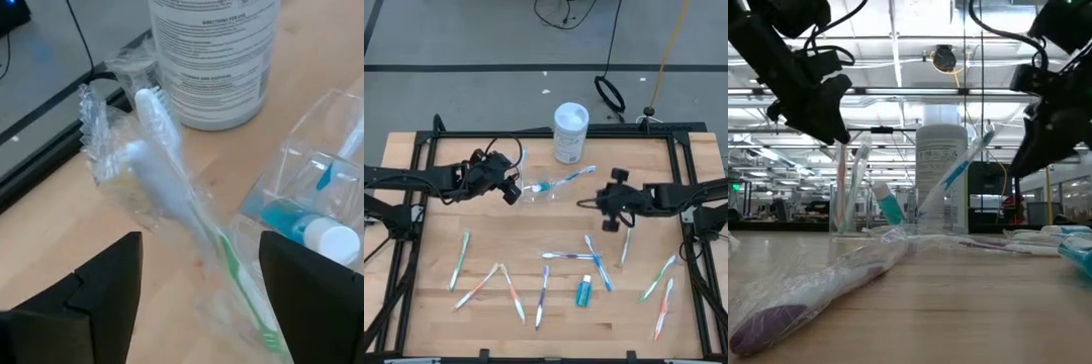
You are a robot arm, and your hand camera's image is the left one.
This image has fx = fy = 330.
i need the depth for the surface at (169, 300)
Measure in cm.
24.4
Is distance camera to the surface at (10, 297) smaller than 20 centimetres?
no
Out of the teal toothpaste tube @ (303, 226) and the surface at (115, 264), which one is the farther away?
teal toothpaste tube @ (303, 226)
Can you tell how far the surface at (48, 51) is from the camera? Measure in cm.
189.7
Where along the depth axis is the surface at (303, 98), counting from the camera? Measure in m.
0.342
